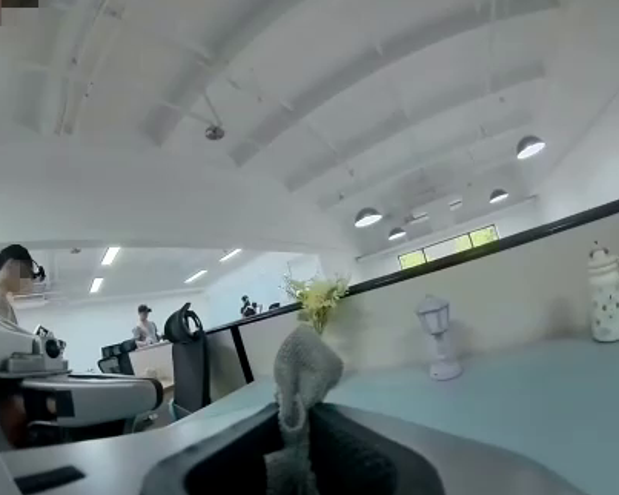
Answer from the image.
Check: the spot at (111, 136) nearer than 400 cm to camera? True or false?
True.
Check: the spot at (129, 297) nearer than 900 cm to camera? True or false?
True.
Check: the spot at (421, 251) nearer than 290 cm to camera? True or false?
False.
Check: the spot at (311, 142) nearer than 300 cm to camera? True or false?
False.
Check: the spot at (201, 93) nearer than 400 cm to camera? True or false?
True.
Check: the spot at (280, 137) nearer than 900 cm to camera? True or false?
True.
